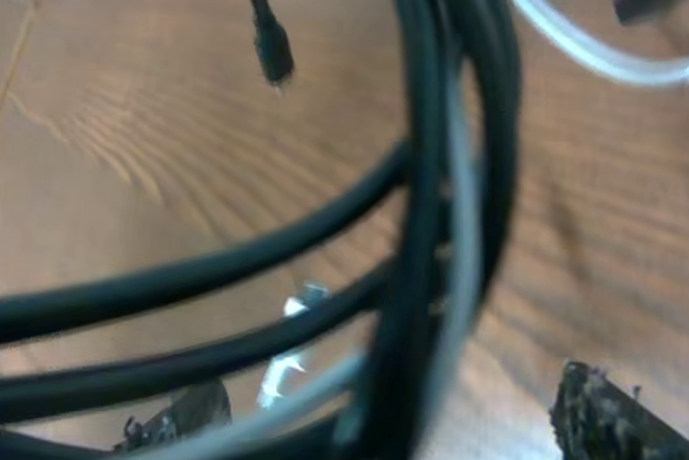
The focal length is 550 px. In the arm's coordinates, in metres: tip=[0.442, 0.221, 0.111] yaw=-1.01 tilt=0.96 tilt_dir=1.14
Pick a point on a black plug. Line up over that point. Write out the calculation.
Black plug: pixel (273, 44)
Going straight down, the gripper lands at: (597, 422)
Offset right in the picture: about -0.171 m
Offset up in the picture: about 0.226 m
Picture right, in the arm's axes = (cos(yaw), sin(yaw)) = (cos(-1.01), sin(-1.01)) = (0.532, -0.847)
Picture up, in the arm's axes = (-sin(yaw), cos(yaw)) = (0.847, 0.532)
Move = offset right * picture right + offset up * picture up = -0.171 * (0.532, -0.847) + 0.226 * (0.847, 0.532) = (0.100, 0.265) m
New position = tip + move = (0.442, 0.221) + (0.100, 0.265) = (0.542, 0.486) m
Length of the move = sqrt(0.100^2 + 0.265^2) = 0.283 m
Already lined up (within 0.02 m)? 0.283 >= 0.02, so no
